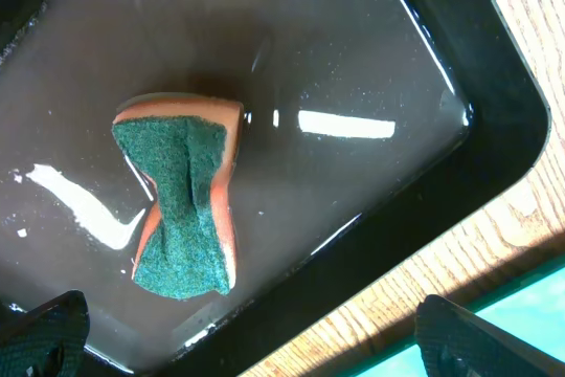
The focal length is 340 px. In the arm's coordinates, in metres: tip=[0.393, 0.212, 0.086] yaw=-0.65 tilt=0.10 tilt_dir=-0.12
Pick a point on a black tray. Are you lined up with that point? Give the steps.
Black tray: at (488, 115)
Where the gripper would land: (238, 188)
Gap right in the picture ≈ 0.115 m
Gap up in the picture ≈ 0.039 m
Picture right, in the arm's axes = (cos(yaw), sin(yaw)) = (cos(-0.65), sin(-0.65)) = (0.796, -0.605)
Picture up, in the arm's axes = (-sin(yaw), cos(yaw)) = (0.605, 0.796)
Move = gap right * picture right + gap up * picture up = 0.115 * (0.796, -0.605) + 0.039 * (0.605, 0.796) = (0.115, -0.039) m
New position = tip + move = (0.393, 0.212) + (0.115, -0.039) = (0.508, 0.173) m
Distance to move = sqrt(0.115^2 + (-0.039)^2) = 0.121 m
Lined up (within 0.02 m)? 0.121 >= 0.02, so no
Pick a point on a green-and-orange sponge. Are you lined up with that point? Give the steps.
Green-and-orange sponge: at (179, 204)
Where the gripper would land: (238, 188)
Gap right in the picture ≈ -0.026 m
Gap up in the picture ≈ 0.006 m, after correcting for the viewing angle (in raw pixels, the point is below the landing spot)
Picture right, in the arm's axes = (cos(yaw), sin(yaw)) = (cos(-0.65), sin(-0.65)) = (0.796, -0.605)
Picture up, in the arm's axes = (-sin(yaw), cos(yaw)) = (0.605, 0.796)
Move = gap right * picture right + gap up * picture up = -0.026 * (0.796, -0.605) + 0.006 * (0.605, 0.796) = (-0.017, 0.021) m
New position = tip + move = (0.393, 0.212) + (-0.017, 0.021) = (0.376, 0.233) m
Distance to move = sqrt((-0.017)^2 + 0.021^2) = 0.027 m
Lined up (within 0.02 m)? 0.027 >= 0.02, so no
